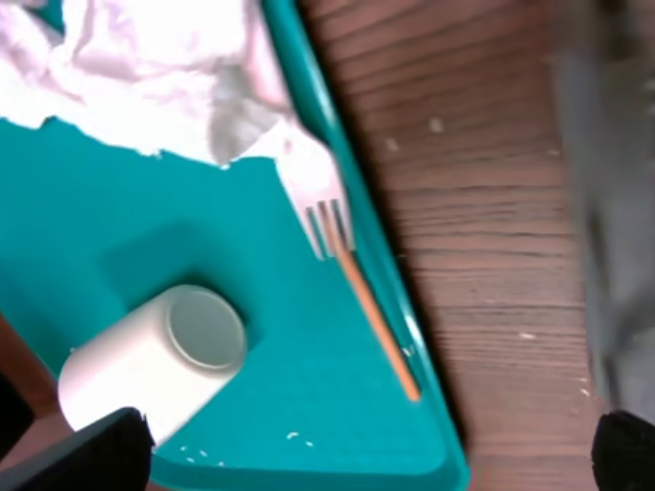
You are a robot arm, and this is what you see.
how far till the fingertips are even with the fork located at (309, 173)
About 12.7 cm
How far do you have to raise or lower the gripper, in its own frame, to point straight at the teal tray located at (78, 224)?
Down: 2.5 cm
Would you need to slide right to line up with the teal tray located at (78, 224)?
No
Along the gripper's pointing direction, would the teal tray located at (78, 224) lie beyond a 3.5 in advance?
Yes
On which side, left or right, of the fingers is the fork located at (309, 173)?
Left
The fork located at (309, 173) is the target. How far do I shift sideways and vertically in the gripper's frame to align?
Left: 2.7 cm / up: 2.1 cm
